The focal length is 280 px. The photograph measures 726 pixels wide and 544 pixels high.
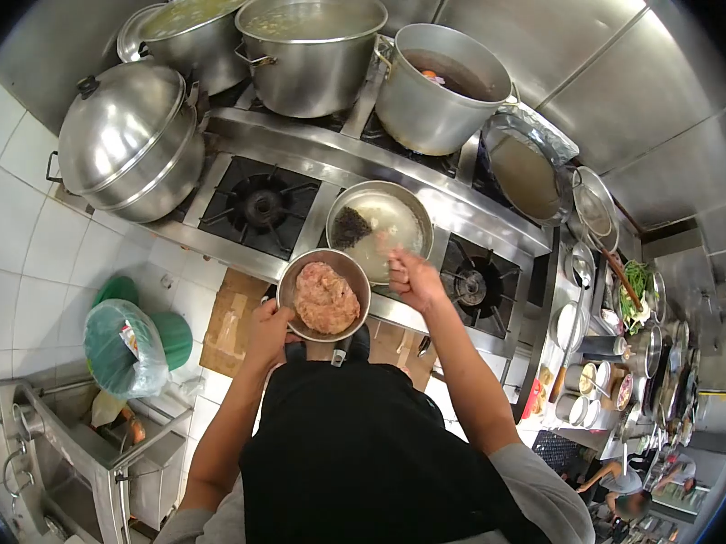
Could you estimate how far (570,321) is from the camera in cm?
68.0

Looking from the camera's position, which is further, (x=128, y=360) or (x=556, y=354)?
(x=128, y=360)

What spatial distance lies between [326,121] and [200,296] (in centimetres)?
103.3

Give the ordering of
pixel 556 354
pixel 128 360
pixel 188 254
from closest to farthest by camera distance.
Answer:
pixel 556 354 → pixel 128 360 → pixel 188 254

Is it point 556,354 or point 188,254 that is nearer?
point 556,354

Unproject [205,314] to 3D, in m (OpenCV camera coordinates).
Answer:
(-0.778, 0.204, 1.211)

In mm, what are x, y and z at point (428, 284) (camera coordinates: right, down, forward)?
(113, 20, 470)

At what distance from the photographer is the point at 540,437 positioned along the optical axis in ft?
4.25

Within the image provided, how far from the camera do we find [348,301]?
516mm

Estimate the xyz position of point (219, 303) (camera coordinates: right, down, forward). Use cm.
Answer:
(-72.9, 15.7, 128.1)

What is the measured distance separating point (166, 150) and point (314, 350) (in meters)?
1.01

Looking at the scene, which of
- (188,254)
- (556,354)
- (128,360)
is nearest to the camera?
(556,354)

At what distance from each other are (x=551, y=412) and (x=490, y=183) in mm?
772

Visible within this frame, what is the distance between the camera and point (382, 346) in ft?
4.46

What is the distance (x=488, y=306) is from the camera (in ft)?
2.70

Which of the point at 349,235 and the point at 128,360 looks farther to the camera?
the point at 128,360

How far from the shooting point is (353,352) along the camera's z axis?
1243mm

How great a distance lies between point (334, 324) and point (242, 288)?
98.1 centimetres

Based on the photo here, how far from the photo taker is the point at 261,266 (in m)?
0.71

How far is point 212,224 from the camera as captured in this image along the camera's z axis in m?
0.69

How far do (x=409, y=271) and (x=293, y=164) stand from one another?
20.00 inches

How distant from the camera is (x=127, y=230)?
106.0 centimetres

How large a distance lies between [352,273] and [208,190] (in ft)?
1.72
